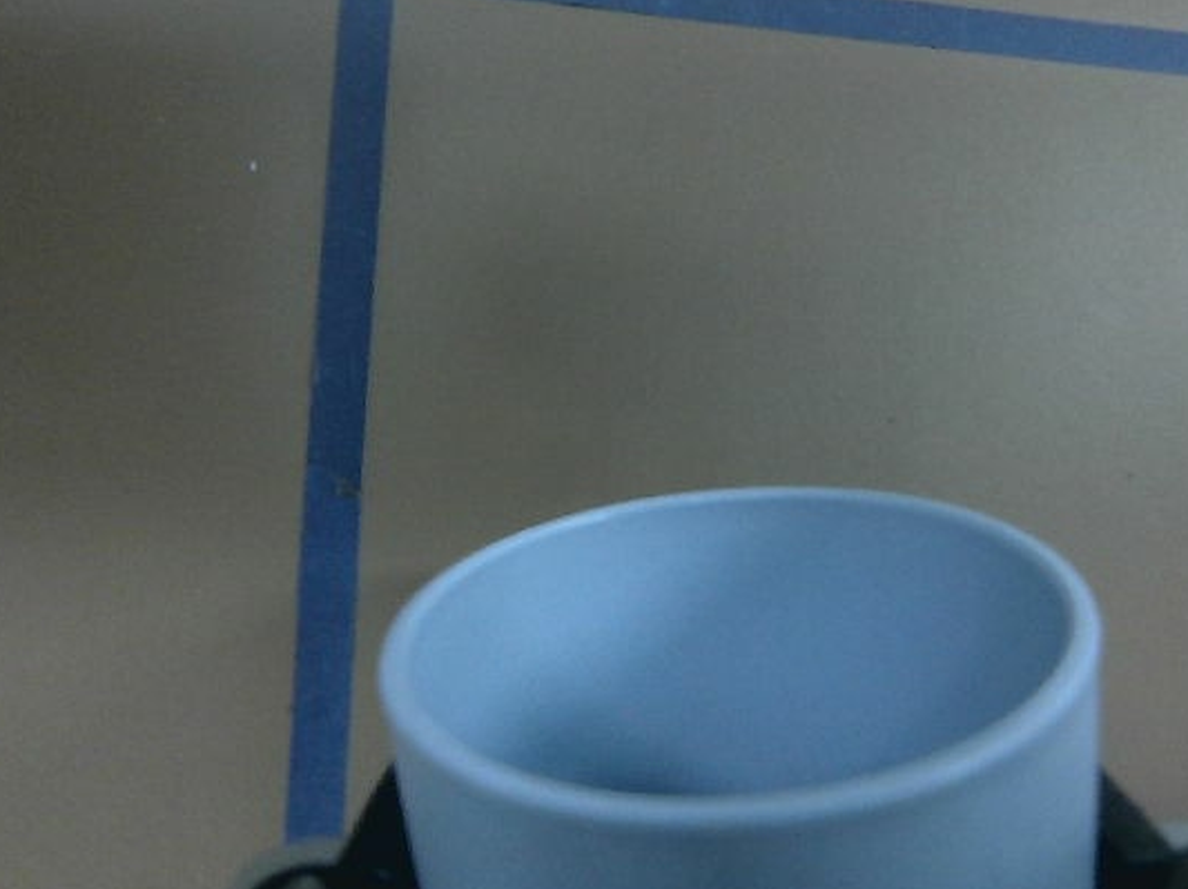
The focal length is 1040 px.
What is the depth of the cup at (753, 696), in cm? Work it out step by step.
Real size ≈ 12.6 cm
Endpoints: (382, 696), (1097, 696)
Size in the image = 1097 - 382 = 715 px
Distance from the camera = focal length · real size / size in the image = 1040 · 12.6 / 715 = 18.3 cm
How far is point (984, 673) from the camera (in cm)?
18.5
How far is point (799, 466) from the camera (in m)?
0.203
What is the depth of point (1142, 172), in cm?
22.3
